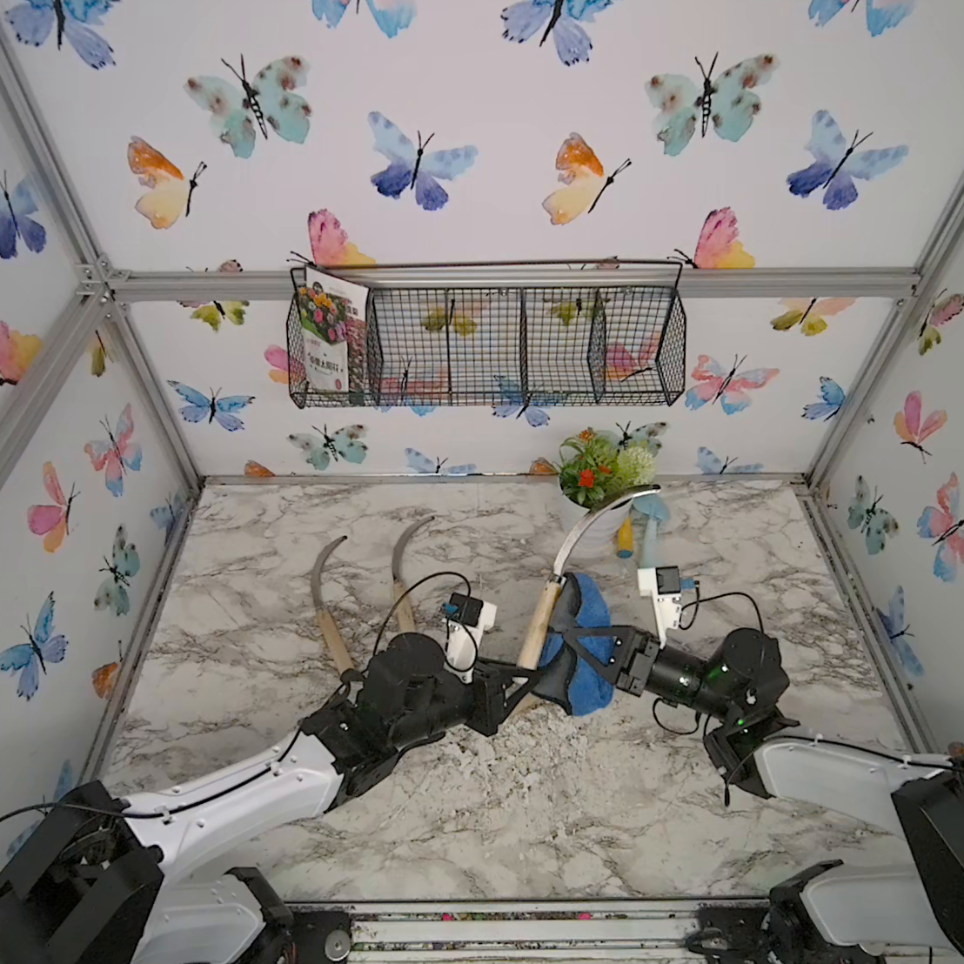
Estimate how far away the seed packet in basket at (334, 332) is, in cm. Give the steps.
Opposite edges: (334, 274), (334, 391)
Physical size ≈ 15.5 cm
Size in the image = 391 - 274 = 117 px
Focal length ≈ 660 px
Distance = focal length * physical size / size in the image = 660 * 15.5 / 117 = 87.4 cm
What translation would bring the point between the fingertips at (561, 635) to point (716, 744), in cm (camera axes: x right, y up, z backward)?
15.2, -10.3, 7.4
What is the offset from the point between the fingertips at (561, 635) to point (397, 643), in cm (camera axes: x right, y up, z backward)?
-17.6, 1.1, 12.8
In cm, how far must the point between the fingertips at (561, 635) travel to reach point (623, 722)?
25.3
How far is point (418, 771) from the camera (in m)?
0.888
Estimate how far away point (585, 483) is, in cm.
102.3
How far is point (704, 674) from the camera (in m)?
0.694
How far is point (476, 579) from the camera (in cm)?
109.0
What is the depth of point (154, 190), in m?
0.871
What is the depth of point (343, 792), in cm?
58.7
